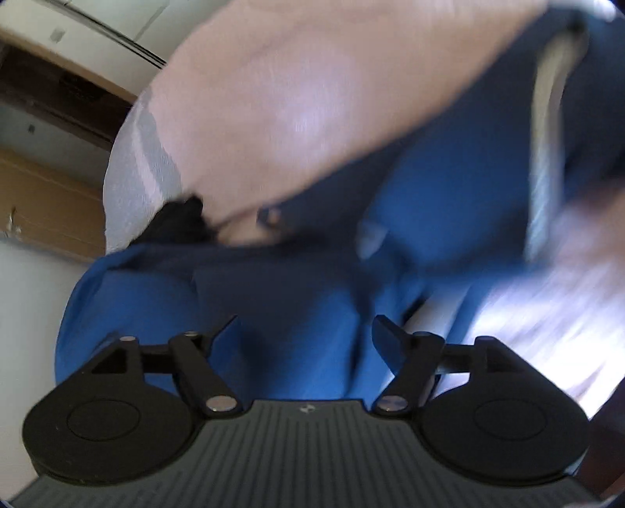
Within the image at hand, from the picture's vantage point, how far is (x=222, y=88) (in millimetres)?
489

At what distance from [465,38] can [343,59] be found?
17.3 cm

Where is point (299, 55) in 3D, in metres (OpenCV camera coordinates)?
(-0.022, -0.324, 0.395)

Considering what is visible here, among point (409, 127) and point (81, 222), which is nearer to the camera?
point (409, 127)

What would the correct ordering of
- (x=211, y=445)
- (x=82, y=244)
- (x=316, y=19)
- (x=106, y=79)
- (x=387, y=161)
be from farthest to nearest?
(x=82, y=244)
(x=106, y=79)
(x=316, y=19)
(x=387, y=161)
(x=211, y=445)

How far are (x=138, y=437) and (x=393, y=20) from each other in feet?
1.591

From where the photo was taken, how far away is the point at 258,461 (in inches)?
1.68

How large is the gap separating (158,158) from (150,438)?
0.619m

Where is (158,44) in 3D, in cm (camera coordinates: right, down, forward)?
(-98.6, -133.9, 129.6)

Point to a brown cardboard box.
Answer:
[47,207]

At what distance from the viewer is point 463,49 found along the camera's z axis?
233 millimetres

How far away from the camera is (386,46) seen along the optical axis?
11.85 inches

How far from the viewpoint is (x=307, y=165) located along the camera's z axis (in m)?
0.313

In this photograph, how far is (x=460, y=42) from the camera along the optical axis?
23.8cm

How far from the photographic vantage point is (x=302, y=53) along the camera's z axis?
0.393 m

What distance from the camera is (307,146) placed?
32.3cm

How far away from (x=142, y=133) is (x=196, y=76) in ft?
0.682

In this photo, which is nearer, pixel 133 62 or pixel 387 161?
pixel 387 161

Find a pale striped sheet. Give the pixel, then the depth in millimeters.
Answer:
[133, 164], 599 millimeters
